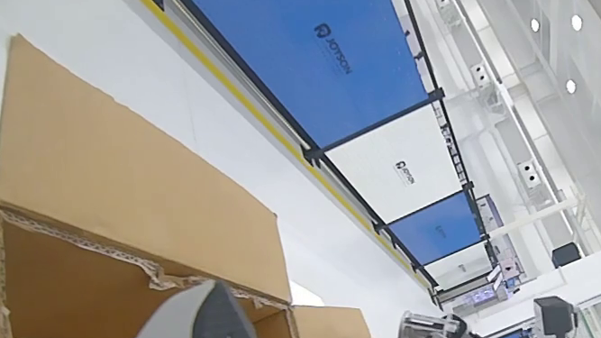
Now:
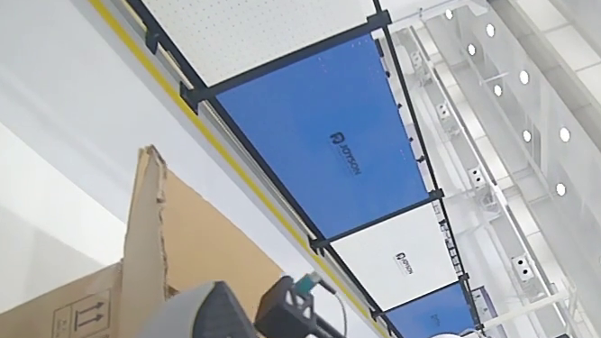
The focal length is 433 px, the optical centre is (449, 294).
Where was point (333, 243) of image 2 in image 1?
[329, 153]
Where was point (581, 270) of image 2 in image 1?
[590, 175]
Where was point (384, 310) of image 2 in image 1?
[387, 222]
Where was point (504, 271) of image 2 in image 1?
[509, 178]
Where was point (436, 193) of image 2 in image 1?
[436, 93]
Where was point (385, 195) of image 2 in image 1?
[381, 97]
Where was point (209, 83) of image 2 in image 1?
out of view
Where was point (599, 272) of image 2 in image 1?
out of view
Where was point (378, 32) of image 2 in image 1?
out of view
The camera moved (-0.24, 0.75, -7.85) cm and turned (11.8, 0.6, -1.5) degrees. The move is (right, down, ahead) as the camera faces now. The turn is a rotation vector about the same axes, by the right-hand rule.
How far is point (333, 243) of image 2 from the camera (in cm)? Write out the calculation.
Match in image 1: (329, 153)
Lens distortion: small
With the camera's turn undone = (329, 153) rotated by (-11.8, -0.6, 1.5) degrees = (332, 243)
Shift in x = 332 - 333 = -1 px, too small to triangulate
Depth ≈ 350.7 cm
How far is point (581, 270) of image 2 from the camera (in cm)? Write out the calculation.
Match in image 1: (590, 175)
Lens distortion: small
With the camera's turn undone = (590, 175) rotated by (-11.8, -0.6, 1.5) degrees = (582, 271)
Shift in x = 582 - 581 = 1 px, too small to triangulate
Depth ≈ 701.8 cm
